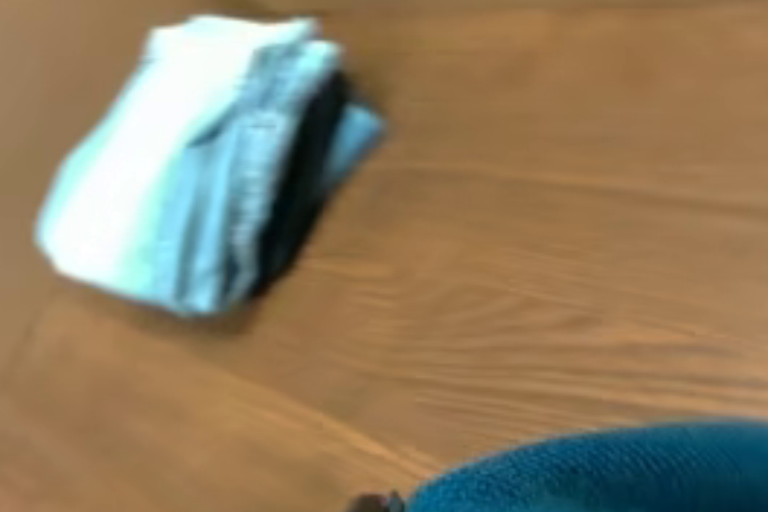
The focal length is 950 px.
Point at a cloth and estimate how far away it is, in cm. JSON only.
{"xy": [161, 208], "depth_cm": 75.8}
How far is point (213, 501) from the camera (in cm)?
70.6
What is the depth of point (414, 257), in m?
0.72
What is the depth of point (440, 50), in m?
0.84
